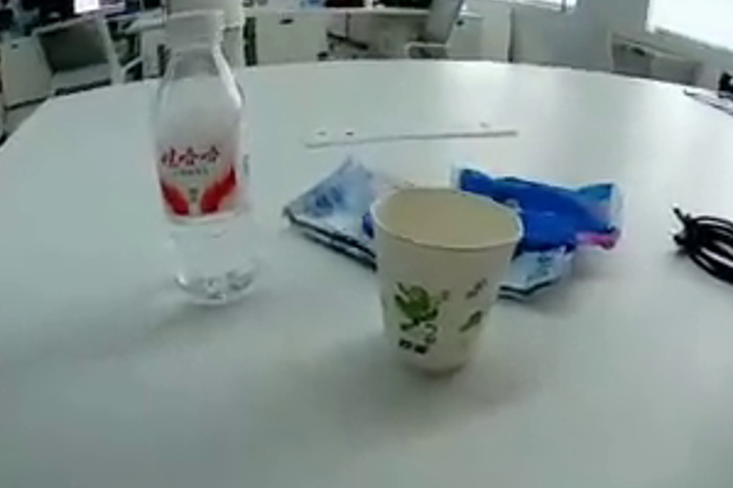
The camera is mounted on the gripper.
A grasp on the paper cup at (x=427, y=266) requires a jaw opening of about 5.8 centimetres.
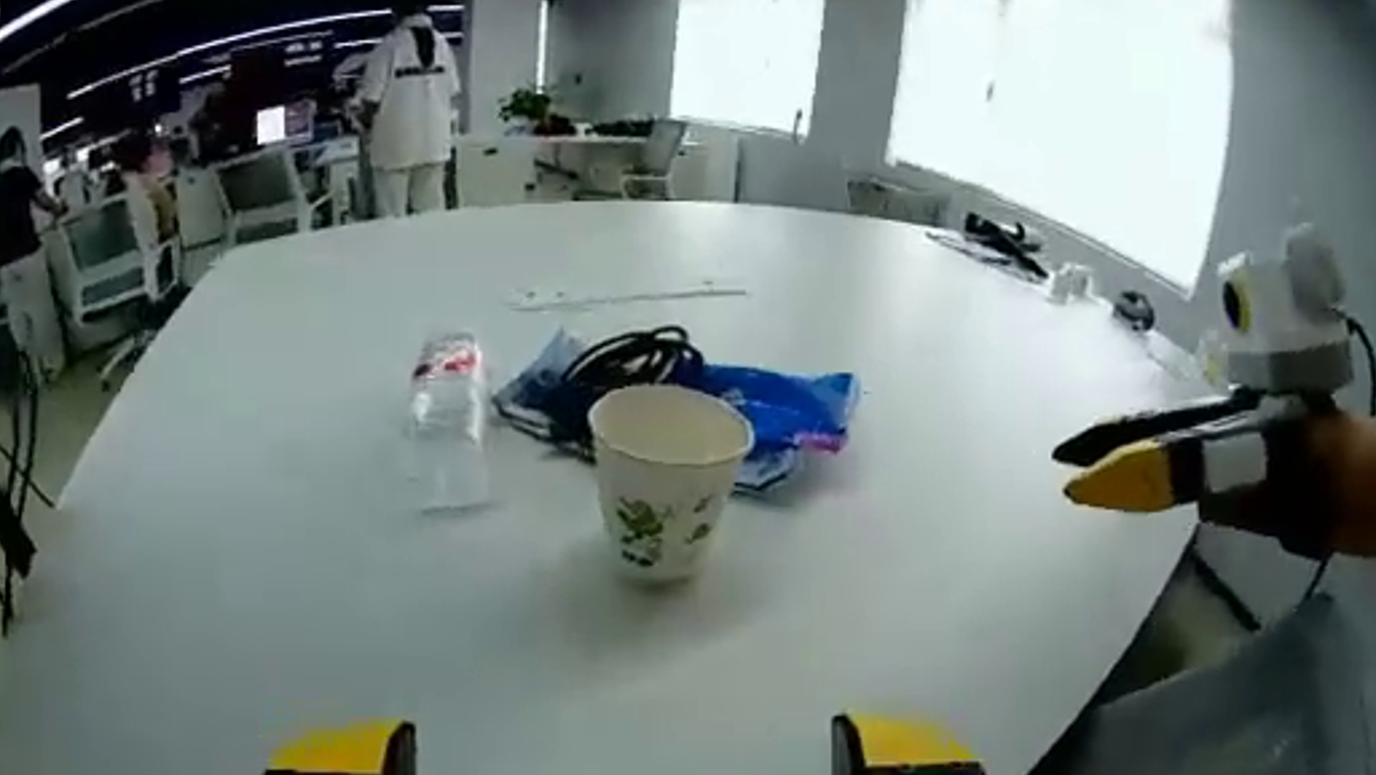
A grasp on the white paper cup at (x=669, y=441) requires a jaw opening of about 6.0 centimetres.
